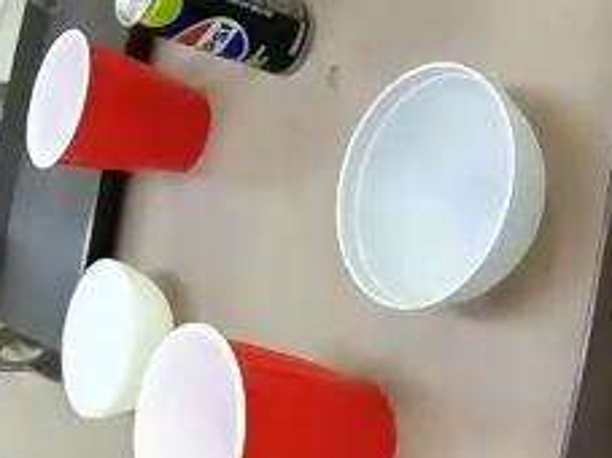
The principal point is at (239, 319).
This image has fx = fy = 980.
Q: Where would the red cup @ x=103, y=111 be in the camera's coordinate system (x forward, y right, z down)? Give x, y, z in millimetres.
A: [613, -87, -134]
